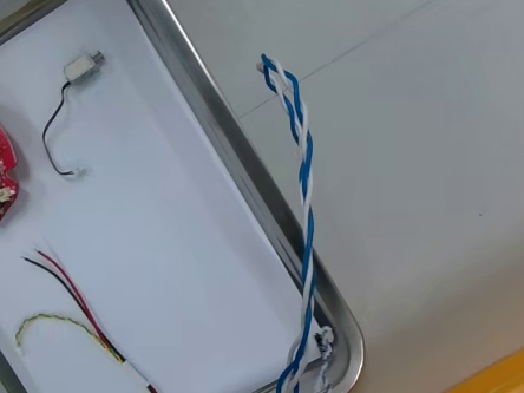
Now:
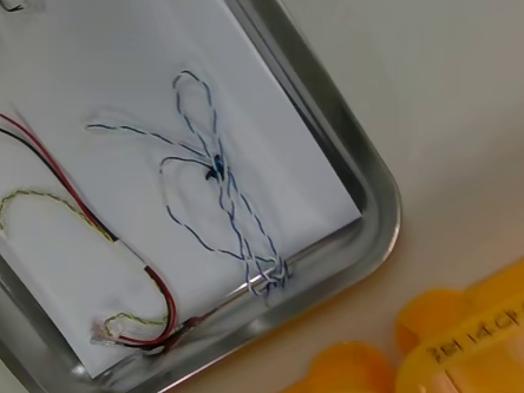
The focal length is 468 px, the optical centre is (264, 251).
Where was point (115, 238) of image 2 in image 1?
[123, 359]
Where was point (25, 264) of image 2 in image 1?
[35, 379]
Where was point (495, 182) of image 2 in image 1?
[431, 328]
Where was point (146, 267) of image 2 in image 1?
[149, 385]
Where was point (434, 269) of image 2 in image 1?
out of view
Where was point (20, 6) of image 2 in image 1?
[71, 172]
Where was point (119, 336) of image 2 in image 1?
out of view
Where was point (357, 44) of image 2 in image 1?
[331, 222]
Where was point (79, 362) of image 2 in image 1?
out of view
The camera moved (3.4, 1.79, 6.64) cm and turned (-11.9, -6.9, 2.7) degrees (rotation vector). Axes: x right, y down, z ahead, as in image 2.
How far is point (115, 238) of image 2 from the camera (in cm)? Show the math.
In image 1: (123, 359)
Lens distortion: small
With the camera's turn undone = (123, 359) rotated by (11.9, 6.9, -2.7) degrees = (188, 263)
Parallax in x = 188 - 115 = 73 px
Pixels from centre = 188 - 264 = -76 px
Depth = (focal length * move right - pixels from centre * move ahead) / parallax = (468 * 3.4 - (-76) * 6.64) / 73 = (1591.2 - (-504.64)) / 73 = 2095.84 / 73 = 28.7 cm
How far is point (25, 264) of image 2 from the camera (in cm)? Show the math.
In image 1: (35, 379)
Lens distortion: small
With the camera's turn undone = (35, 379) rotated by (11.9, 6.9, -2.7) degrees = (111, 284)
Parallax in x = 111 - 25 = 86 px
Pixels from centre = 111 - 264 = -153 px
Depth = (focal length * move right - pixels from centre * move ahead) / parallax = (468 * 3.4 - (-153) * 6.64) / 86 = (1591.2 - (-1015.92)) / 86 = 2607.12 / 86 = 30.3 cm
